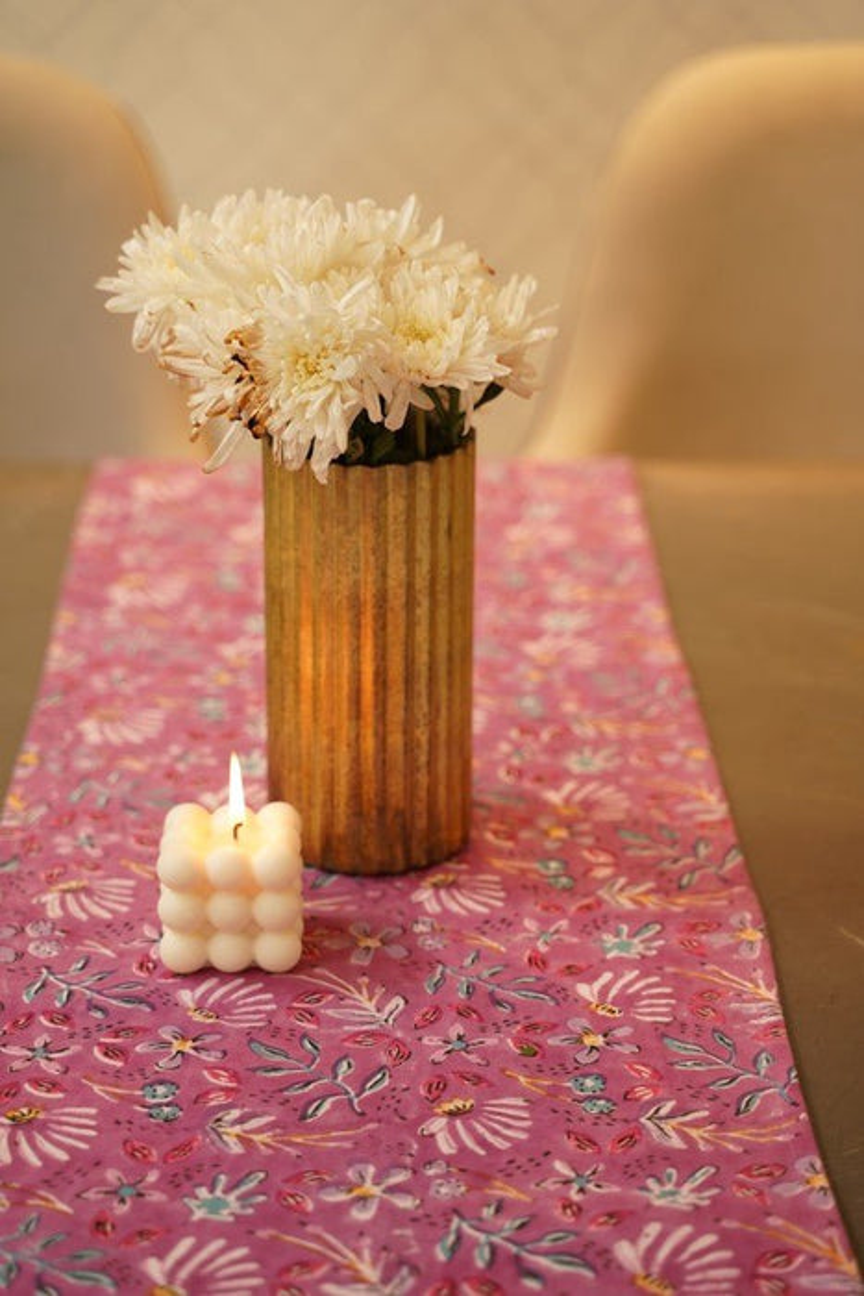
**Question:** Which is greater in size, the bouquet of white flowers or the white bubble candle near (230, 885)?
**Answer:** The bouquet of white flowers.

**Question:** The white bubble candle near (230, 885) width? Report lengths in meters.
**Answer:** About 0.06 m.

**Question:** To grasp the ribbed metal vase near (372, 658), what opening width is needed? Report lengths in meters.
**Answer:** About 0.09 m.

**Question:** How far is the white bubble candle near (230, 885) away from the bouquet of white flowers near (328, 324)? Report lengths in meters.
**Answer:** About 0.24 m.

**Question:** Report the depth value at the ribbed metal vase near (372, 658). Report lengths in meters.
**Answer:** About 1.30 m.

